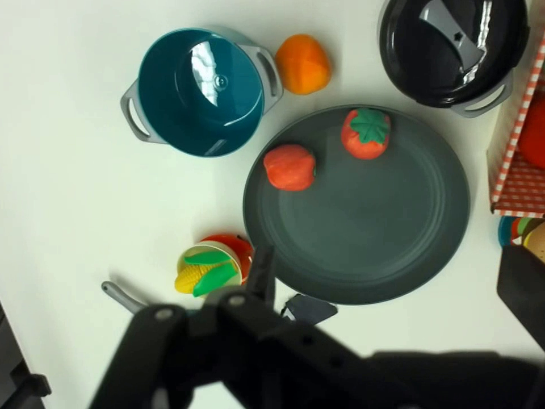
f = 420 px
Query: Compare the round dark grey plate seen at <371, 228> with pixel <310, 66>: which one is closer to the camera?
Result: pixel <310, 66>
Query: Give the depth of the white table seen at <92, 210> relative to the camera. Give it in cm.
Result: about 54.7 cm
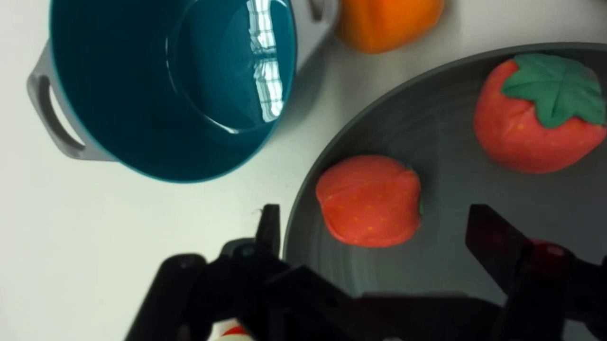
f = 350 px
Query: Compare the grey round pan seen at <441, 250> with the red plush strawberry seen at <370, 201>: which one is closer to the camera?
Result: the red plush strawberry
Query: Give the depth of pixel <176, 23> relative to the camera. Give it in cm.
Result: about 21.4 cm
